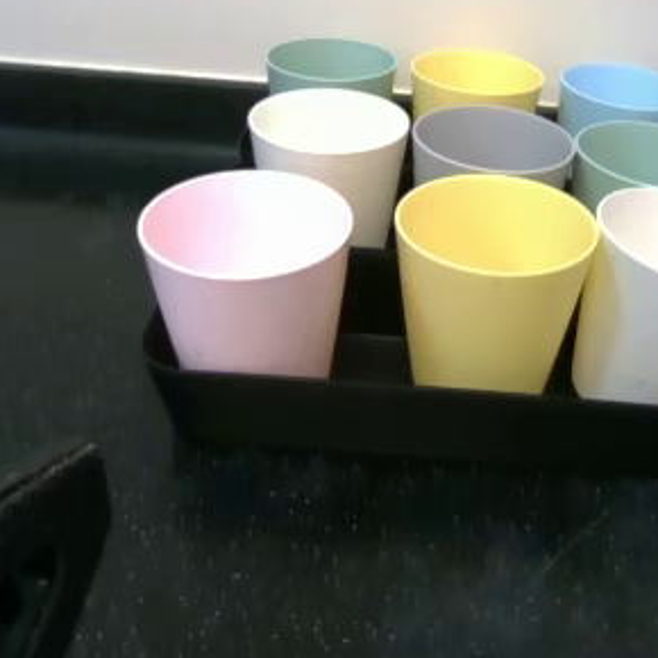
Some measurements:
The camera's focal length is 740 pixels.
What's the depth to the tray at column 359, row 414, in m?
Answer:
It's roughly 0.279 m from the lens.
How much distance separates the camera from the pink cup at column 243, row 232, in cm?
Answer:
The camera is 30.2 cm from the pink cup at column 243, row 232.
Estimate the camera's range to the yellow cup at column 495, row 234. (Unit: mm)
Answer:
Estimated at 316 mm.
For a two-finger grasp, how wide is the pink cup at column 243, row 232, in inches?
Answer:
2.6 in wide.
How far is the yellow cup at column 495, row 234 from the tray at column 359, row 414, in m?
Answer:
About 0.097 m, straight-line.
